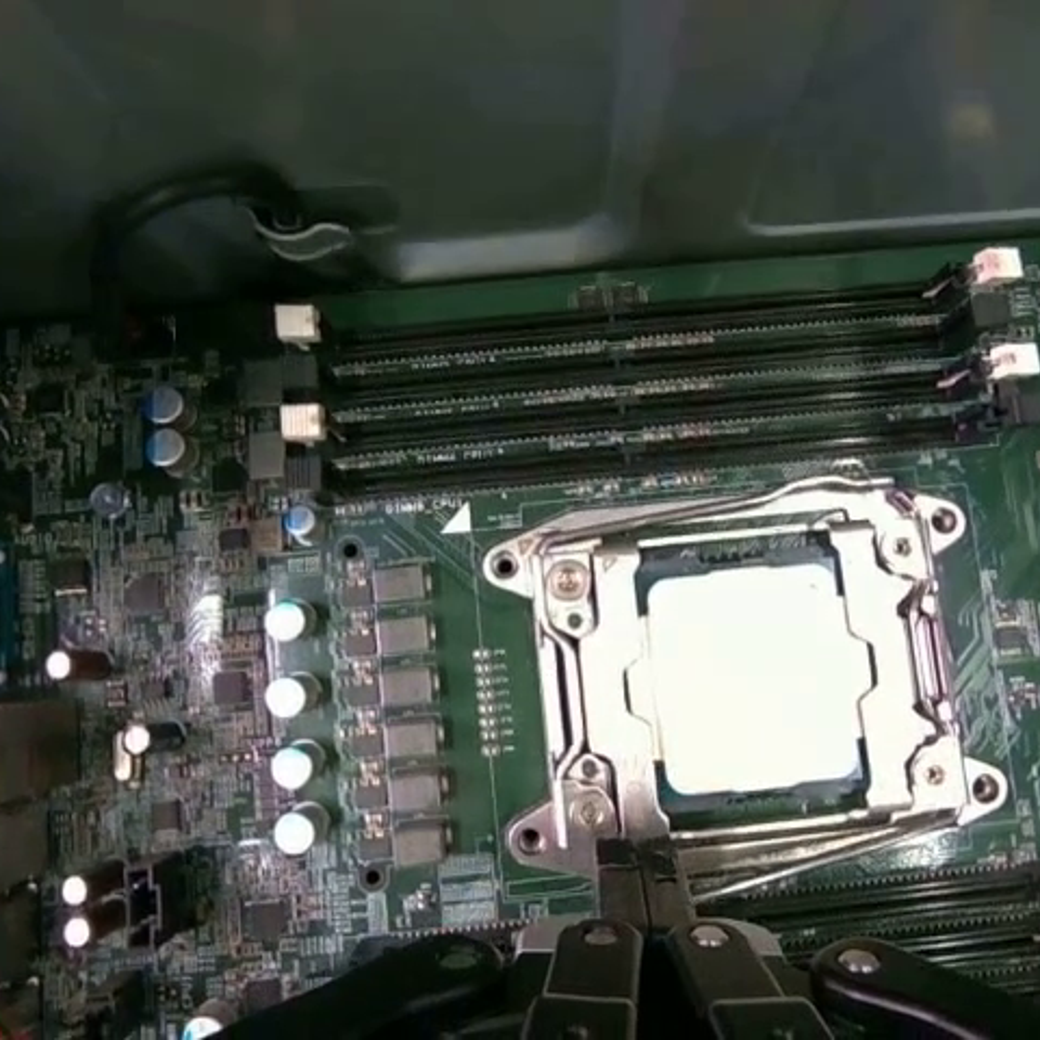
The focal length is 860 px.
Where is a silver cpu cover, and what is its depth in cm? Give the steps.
Position in the image: (739, 648)
Edge pixels: (546, 717), (947, 663)
Apparent size = √((947 − 546)² + (717 − 663)²) = 405 px
Physical size ≈ 8.2 cm
Depth = focal length × physical size ÷ apparent size = 860 × 8.2 ÷ 405 = 17.4 cm
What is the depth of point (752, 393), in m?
0.183
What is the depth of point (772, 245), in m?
0.188
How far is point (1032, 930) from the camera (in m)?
0.168
